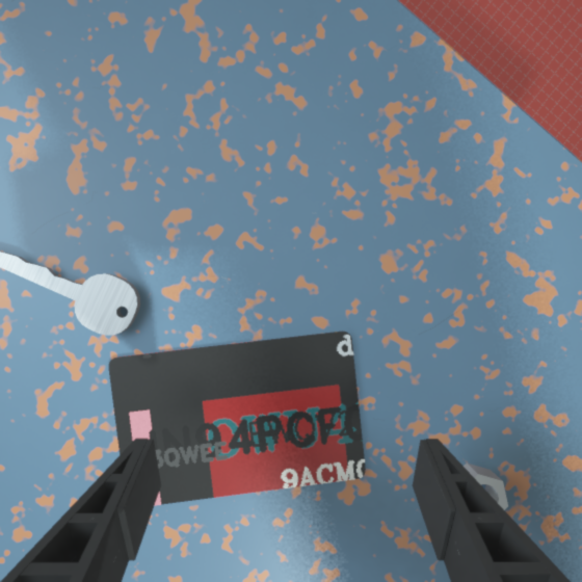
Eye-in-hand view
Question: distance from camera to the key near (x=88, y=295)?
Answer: Close to 13.4 centimetres.

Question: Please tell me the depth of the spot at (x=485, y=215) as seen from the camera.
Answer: I'd estimate 14.3 centimetres.

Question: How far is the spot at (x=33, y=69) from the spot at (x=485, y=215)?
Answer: Close to 16.5 centimetres.

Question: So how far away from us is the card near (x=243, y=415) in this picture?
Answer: I'd say 14.1 centimetres.

